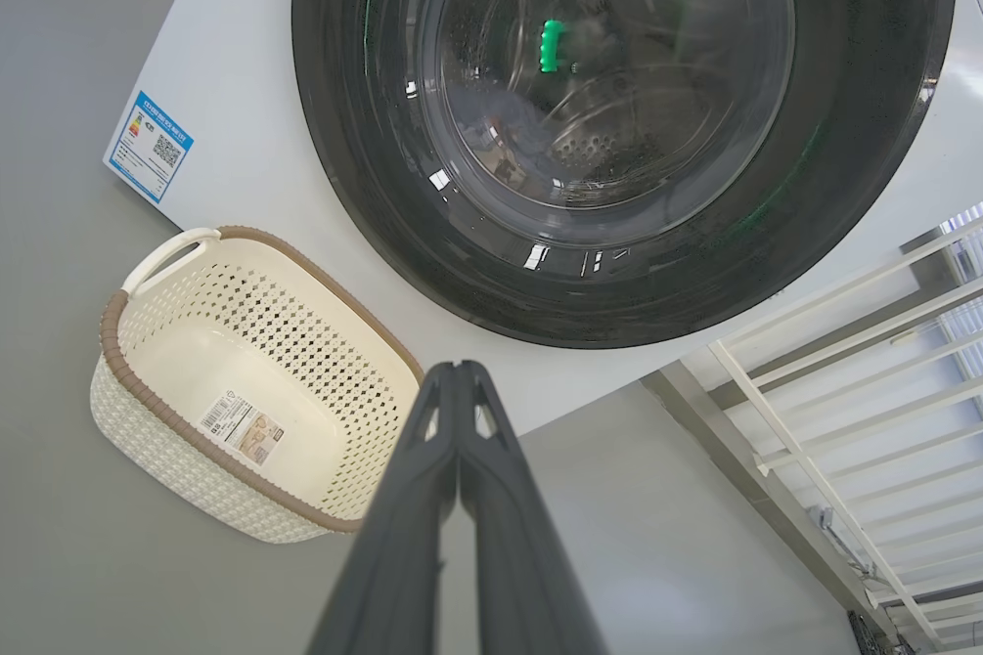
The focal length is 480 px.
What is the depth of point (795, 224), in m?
0.36
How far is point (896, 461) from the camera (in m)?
1.48
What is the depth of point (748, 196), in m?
0.37
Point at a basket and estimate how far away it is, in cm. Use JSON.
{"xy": [168, 337], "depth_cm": 47.7}
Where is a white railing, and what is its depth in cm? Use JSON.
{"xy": [941, 399], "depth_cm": 135.5}
